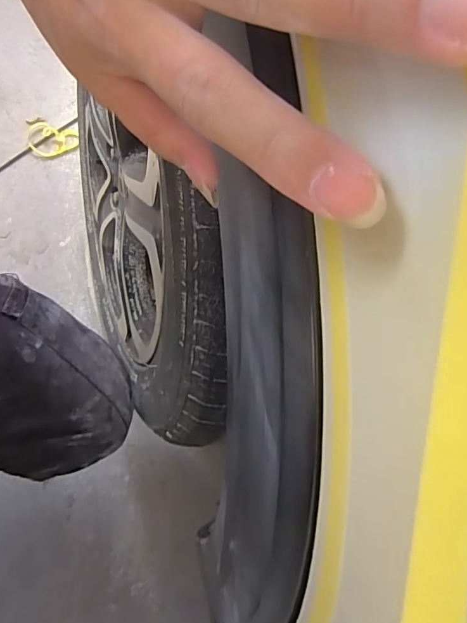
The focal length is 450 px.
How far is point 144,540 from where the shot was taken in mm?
769

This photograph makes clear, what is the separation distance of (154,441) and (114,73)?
714 millimetres

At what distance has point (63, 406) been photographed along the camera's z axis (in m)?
0.536

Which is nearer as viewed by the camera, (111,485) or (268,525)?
(268,525)

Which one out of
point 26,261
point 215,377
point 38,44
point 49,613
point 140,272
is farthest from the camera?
point 38,44

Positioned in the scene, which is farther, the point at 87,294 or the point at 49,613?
the point at 87,294

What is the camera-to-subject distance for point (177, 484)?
2.591 ft

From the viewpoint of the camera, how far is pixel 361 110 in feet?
0.338

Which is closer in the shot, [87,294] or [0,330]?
[0,330]

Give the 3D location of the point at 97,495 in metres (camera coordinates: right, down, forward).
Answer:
(-0.222, 0.260, 0.764)

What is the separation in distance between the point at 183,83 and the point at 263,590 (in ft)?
0.779

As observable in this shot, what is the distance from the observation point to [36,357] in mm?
514

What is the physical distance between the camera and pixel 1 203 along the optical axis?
0.823m

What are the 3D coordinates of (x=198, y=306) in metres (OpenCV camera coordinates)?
(-0.031, -0.010, 0.352)

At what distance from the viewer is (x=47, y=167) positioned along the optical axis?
2.866ft

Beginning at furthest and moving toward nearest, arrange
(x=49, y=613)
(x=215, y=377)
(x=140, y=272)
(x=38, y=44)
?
(x=38, y=44) → (x=49, y=613) → (x=140, y=272) → (x=215, y=377)

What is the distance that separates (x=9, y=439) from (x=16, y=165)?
599 millimetres

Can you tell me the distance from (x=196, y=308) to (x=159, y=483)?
0.509 metres

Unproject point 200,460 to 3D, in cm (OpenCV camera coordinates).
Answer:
(-6.9, 21.0, 79.7)

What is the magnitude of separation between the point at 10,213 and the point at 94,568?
0.594 meters

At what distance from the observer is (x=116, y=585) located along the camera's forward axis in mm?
743

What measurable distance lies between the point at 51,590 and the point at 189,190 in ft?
2.146

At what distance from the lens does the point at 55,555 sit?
2.403 feet
